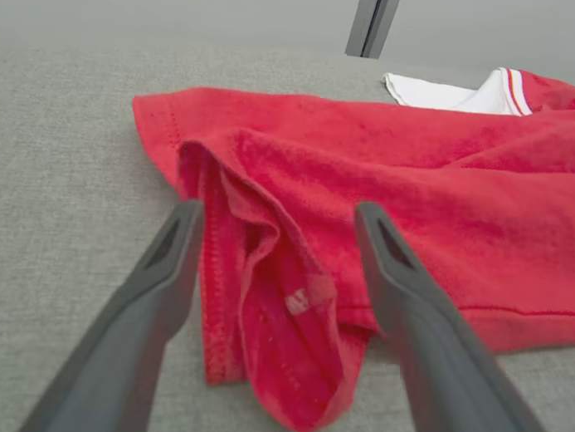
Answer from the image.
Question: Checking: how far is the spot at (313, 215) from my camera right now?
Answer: about 0.148 metres

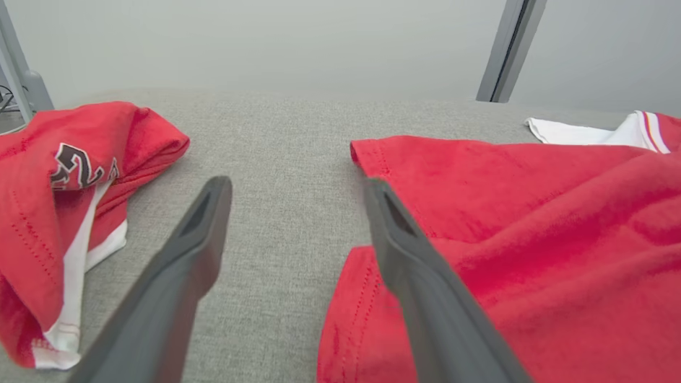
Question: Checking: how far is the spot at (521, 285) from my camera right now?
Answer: about 0.186 metres

